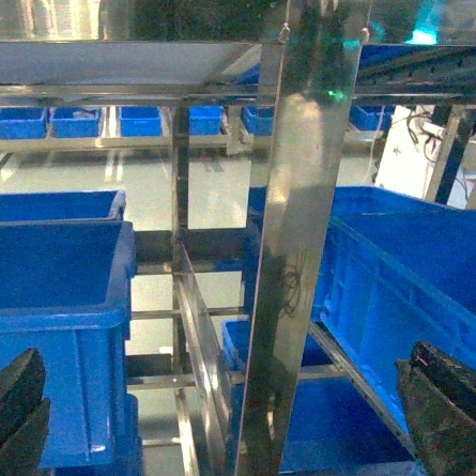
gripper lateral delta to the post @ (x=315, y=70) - Right 5.0 cm
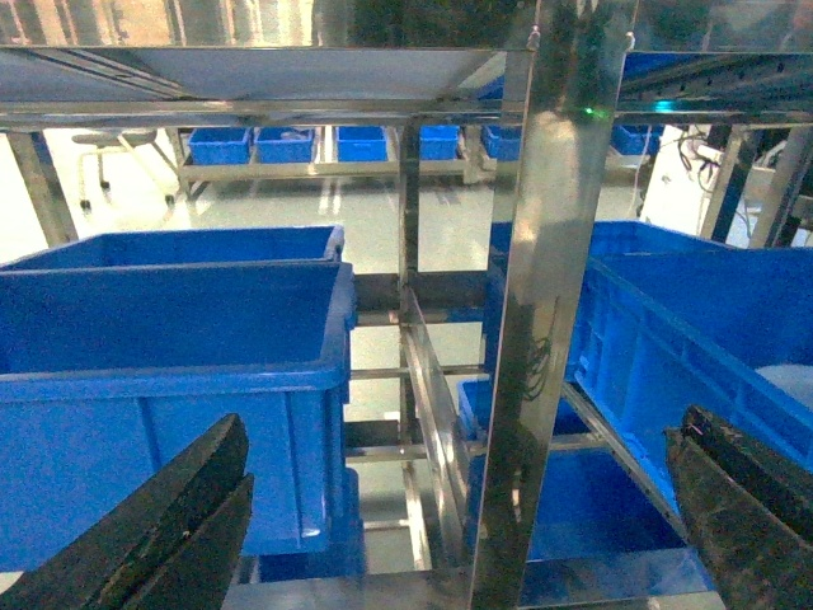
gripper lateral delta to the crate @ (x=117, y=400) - Left 21.5 cm
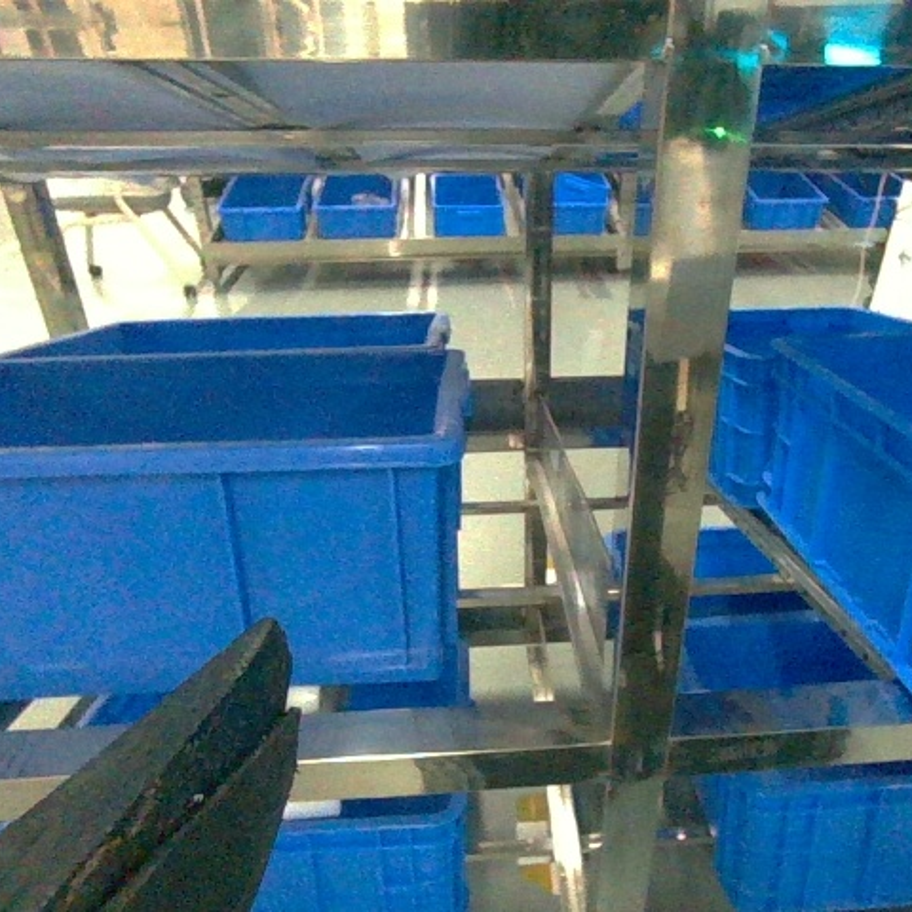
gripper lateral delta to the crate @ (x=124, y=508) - Left 25.5 cm
